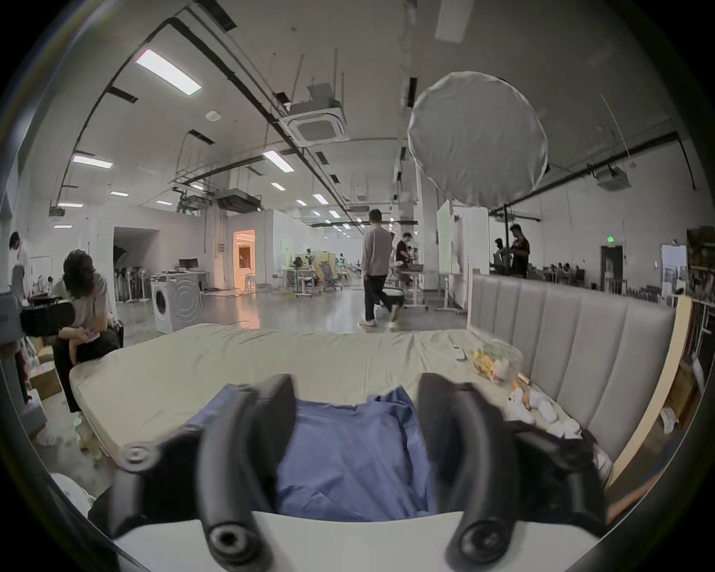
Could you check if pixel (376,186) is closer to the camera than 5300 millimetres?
no

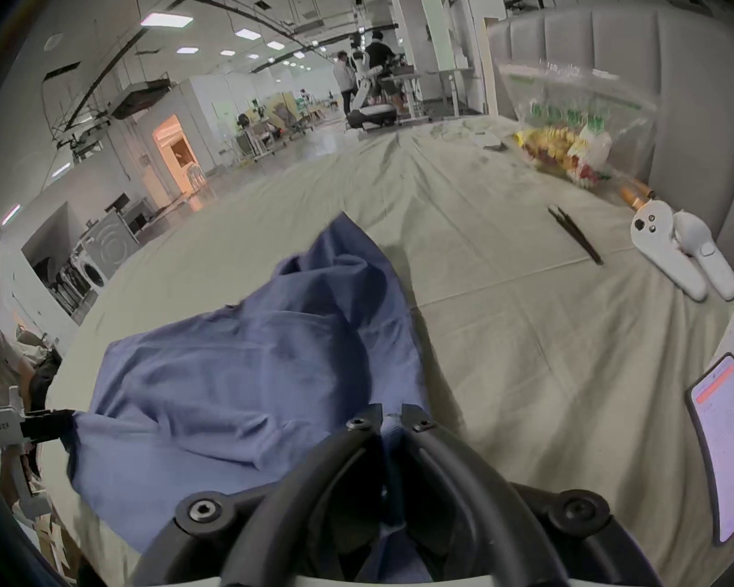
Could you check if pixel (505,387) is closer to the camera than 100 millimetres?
no

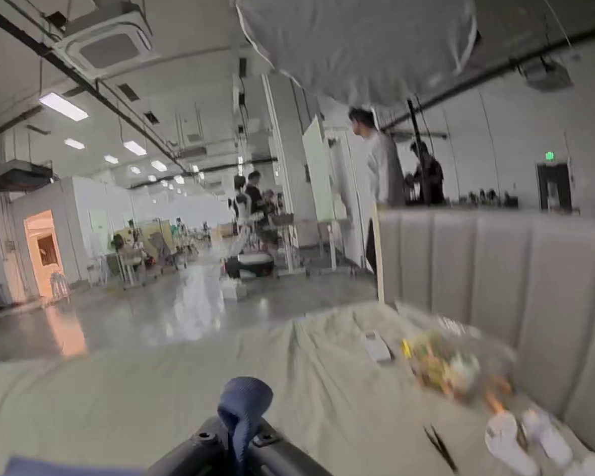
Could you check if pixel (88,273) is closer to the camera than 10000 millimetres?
yes

